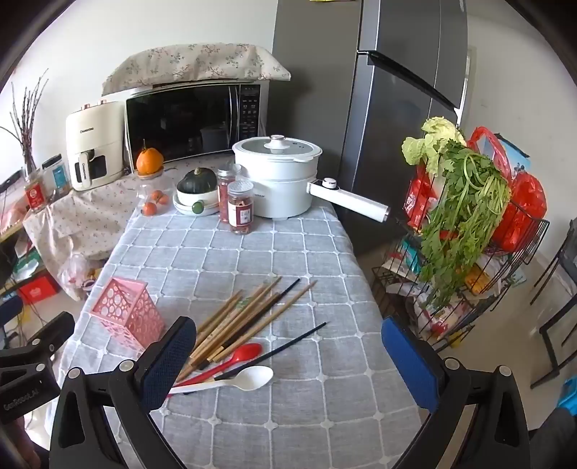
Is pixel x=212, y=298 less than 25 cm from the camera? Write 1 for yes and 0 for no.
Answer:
0
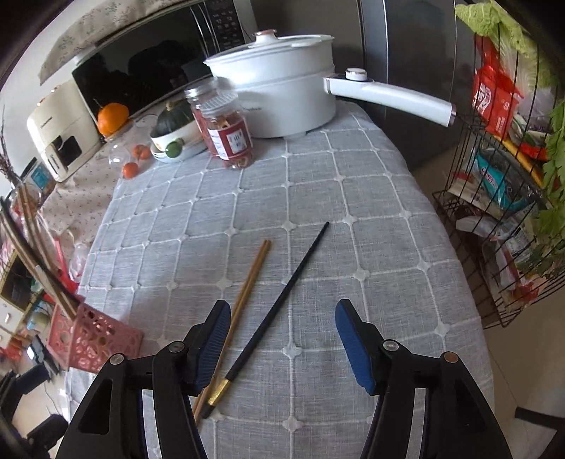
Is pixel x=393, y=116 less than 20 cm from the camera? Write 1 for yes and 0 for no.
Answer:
0
